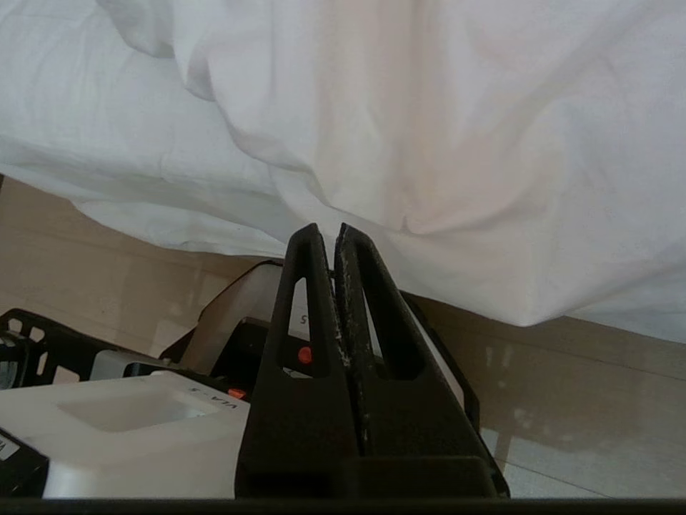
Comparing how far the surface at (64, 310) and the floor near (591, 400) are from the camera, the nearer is the floor near (591, 400).
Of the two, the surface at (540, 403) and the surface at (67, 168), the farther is the surface at (540, 403).
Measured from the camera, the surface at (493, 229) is 0.22 metres away.
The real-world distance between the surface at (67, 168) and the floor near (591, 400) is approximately 0.83 metres.
